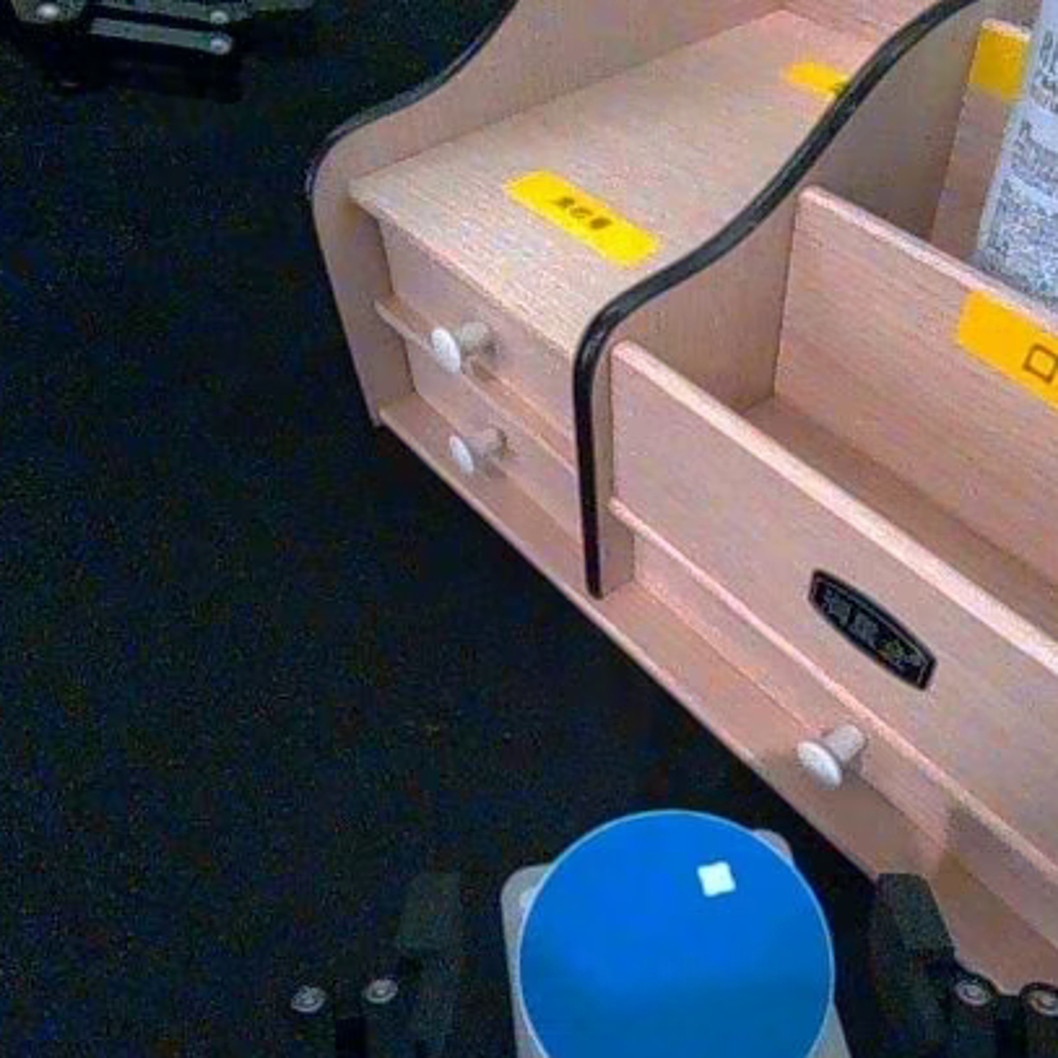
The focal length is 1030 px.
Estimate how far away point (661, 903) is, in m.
0.177
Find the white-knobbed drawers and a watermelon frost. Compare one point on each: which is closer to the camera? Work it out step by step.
White-knobbed drawers: at (833, 747), depth ~ 23.1 cm
Watermelon frost: at (674, 960), depth ~ 17.1 cm
Comparison: 17.1 < 23.1
Closer to the camera: watermelon frost
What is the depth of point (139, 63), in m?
0.279
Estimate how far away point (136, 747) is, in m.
0.262
